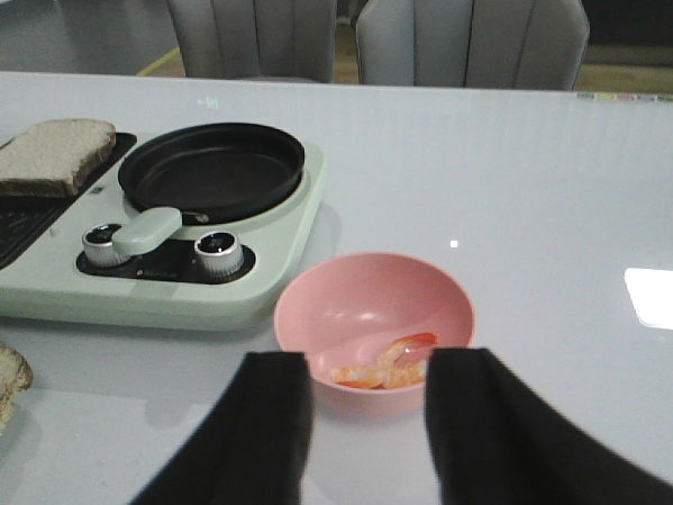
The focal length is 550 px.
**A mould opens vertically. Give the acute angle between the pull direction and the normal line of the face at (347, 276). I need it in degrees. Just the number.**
59

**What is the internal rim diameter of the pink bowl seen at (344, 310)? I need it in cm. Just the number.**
12

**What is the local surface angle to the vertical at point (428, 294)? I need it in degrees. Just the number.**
30

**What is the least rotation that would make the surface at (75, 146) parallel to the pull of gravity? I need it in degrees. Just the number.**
89

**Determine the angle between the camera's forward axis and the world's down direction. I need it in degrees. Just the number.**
53

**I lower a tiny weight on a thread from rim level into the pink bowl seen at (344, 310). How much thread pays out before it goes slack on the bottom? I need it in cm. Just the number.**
5

